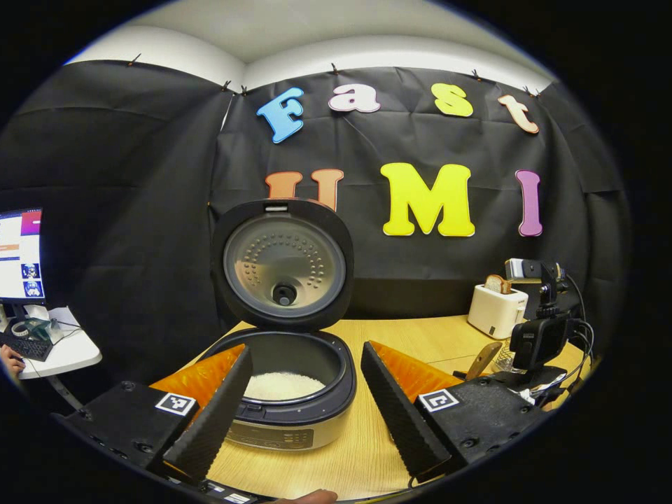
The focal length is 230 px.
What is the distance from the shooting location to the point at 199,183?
2.493 ft

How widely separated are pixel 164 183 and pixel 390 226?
2.798ft

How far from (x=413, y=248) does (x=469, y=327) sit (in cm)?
36.0

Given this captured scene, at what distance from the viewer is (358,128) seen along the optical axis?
2.360 feet

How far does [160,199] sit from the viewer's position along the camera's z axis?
2.035 feet

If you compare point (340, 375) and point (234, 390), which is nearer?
point (234, 390)

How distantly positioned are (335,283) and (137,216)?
0.759 meters

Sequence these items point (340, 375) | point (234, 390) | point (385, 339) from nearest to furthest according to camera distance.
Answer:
point (234, 390)
point (340, 375)
point (385, 339)

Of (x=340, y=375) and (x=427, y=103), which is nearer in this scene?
(x=340, y=375)

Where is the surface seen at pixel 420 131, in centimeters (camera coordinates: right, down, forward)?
(32.3, -49.0, 66.1)

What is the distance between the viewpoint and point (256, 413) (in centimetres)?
14.4

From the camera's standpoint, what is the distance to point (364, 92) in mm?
697

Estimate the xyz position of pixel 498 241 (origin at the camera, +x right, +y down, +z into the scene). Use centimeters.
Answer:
(56.6, -4.3, 61.7)

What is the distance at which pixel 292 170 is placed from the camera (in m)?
0.784

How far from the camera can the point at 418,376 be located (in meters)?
0.091

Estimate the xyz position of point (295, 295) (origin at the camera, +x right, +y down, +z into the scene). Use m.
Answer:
(-0.062, 0.075, 0.331)

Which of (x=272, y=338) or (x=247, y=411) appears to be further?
(x=272, y=338)

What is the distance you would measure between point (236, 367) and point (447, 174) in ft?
2.591

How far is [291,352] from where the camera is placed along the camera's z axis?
0.336 meters

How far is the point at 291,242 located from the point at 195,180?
75.0 centimetres

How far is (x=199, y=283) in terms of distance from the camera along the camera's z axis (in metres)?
0.782

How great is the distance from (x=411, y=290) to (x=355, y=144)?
619 mm

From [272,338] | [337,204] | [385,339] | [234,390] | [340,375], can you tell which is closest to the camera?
[234,390]
